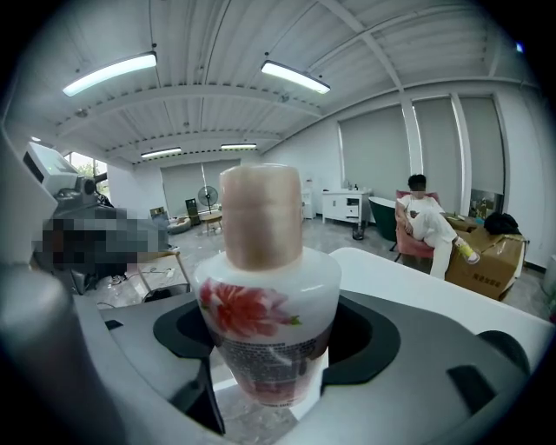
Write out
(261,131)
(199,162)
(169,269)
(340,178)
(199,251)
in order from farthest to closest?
1. (199,162)
2. (261,131)
3. (340,178)
4. (199,251)
5. (169,269)

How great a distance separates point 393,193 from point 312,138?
2534 millimetres

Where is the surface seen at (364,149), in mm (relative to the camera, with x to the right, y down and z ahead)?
(1896, -1585, 2352)

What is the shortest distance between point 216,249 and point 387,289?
8.123 feet

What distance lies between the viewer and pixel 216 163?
474.0 cm

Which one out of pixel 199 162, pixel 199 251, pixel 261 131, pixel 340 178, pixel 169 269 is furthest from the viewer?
pixel 199 162

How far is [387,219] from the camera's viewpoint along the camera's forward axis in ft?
5.552

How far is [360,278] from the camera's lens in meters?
0.546

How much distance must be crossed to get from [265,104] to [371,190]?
2.932m

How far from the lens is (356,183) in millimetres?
2711

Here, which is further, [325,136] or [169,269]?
[325,136]

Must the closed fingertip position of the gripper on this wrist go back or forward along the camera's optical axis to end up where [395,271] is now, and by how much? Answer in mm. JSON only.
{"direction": "forward", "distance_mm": 402}

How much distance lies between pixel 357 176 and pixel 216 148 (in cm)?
481.4

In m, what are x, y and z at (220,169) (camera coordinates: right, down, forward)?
(-2.333, -2.158, 4.853)

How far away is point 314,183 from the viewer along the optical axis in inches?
143.41

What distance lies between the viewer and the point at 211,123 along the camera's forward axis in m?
2.603

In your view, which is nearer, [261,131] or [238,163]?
[261,131]

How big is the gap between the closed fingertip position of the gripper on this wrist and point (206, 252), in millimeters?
2491

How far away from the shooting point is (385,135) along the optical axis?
1.896m

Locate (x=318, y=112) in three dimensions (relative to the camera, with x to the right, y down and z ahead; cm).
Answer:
(95.1, -257.4, 247.4)

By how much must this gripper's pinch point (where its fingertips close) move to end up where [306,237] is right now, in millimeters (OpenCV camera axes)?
(547, 241, 2340)

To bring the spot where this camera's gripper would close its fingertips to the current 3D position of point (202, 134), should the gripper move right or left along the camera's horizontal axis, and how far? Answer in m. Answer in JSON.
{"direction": "left", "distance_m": 2.026}

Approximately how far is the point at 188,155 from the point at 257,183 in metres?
5.850

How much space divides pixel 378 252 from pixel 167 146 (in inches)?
204.26

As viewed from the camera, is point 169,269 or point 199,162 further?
point 199,162

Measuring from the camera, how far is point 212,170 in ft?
15.471

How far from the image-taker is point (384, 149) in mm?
2014
